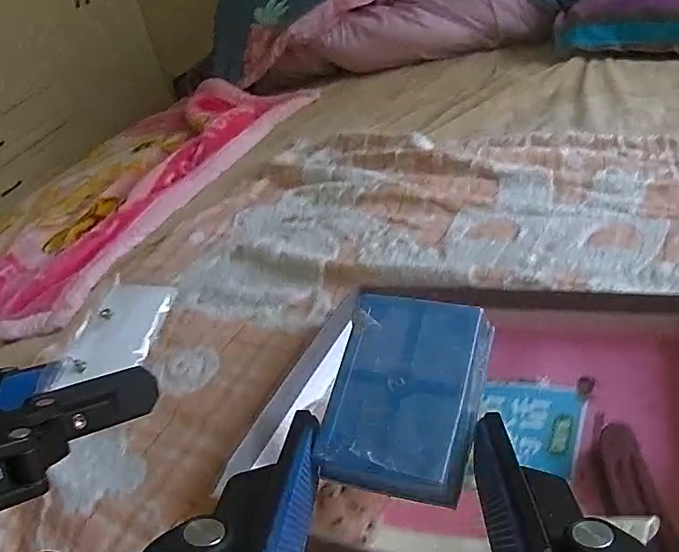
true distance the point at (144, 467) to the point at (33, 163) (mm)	2347
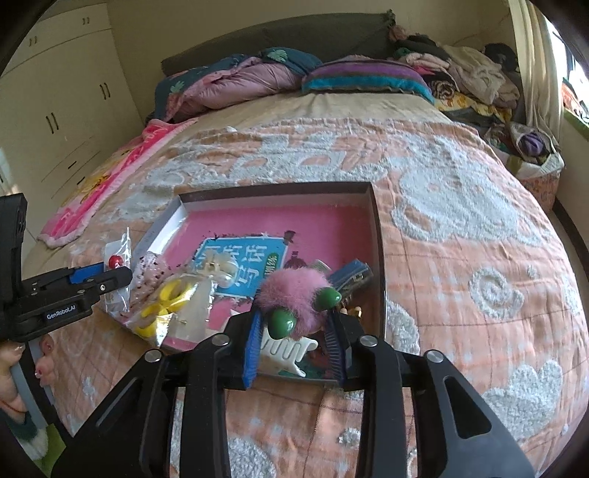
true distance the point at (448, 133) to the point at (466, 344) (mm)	518
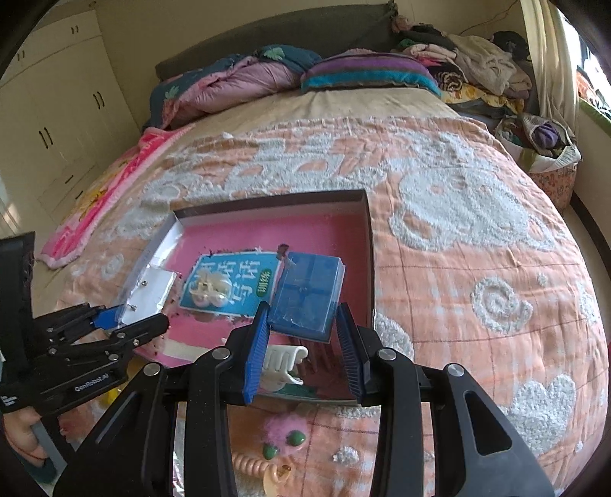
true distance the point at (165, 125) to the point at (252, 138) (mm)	921
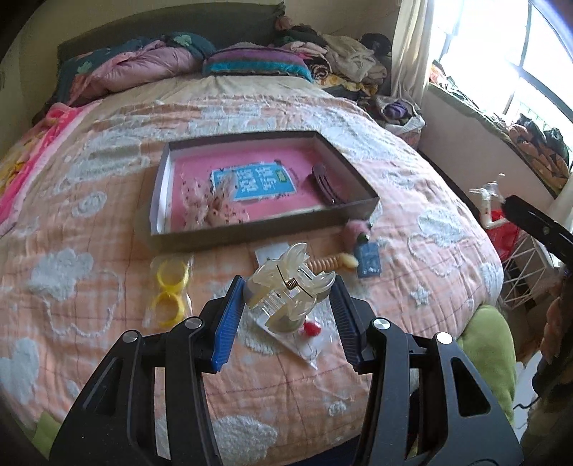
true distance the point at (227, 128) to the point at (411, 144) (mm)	1439
